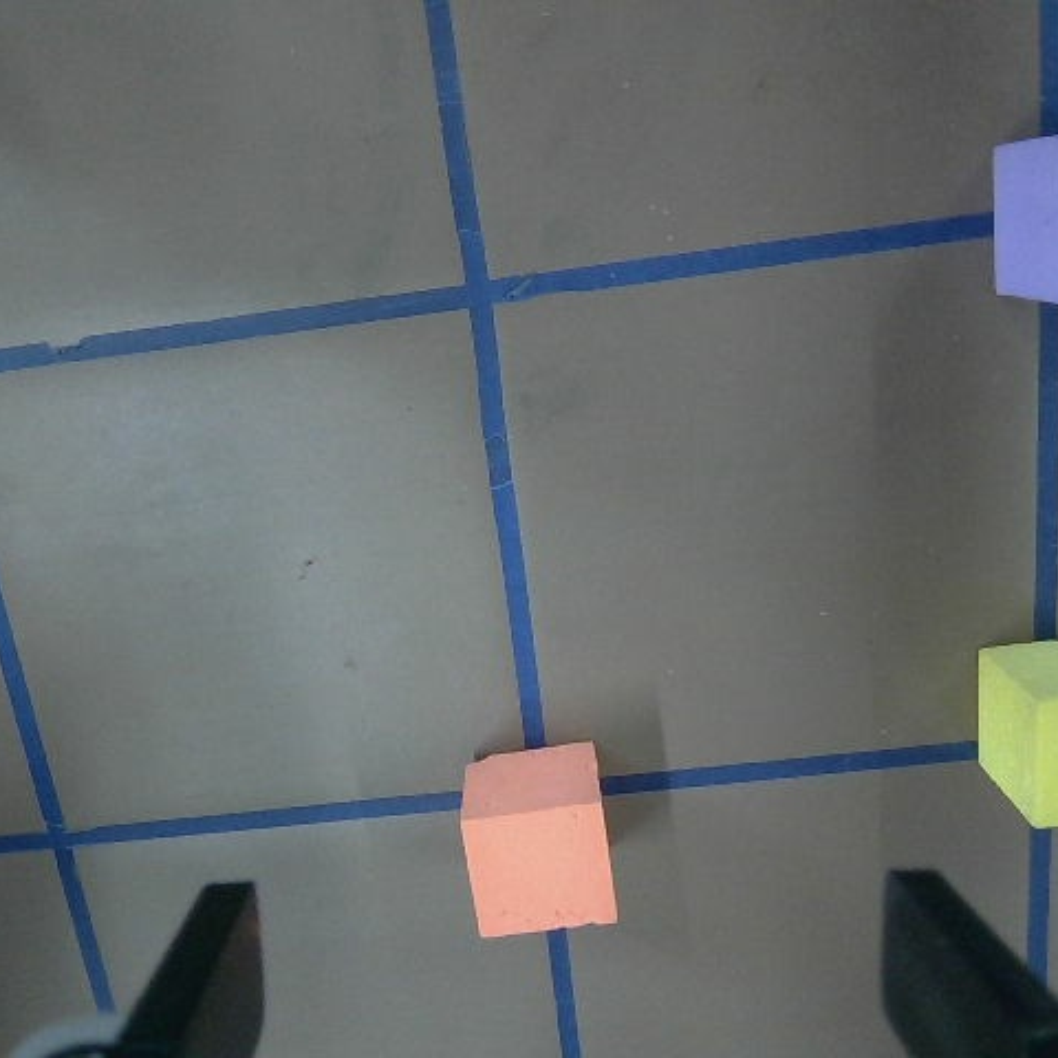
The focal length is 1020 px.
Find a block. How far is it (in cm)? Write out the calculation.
Position in the image: (532, 805)
Edges: (523, 752), (547, 929)
Span in the image = √((547 - 523)² + (929 - 752)²) = 179 px
Physical span ≈ 7.9 cm
Depth = focal length × physical span / span in the image = 1020 × 7.9 / 179 = 45.0 cm
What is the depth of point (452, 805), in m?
0.505
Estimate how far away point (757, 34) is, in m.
0.406
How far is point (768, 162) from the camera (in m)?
0.418
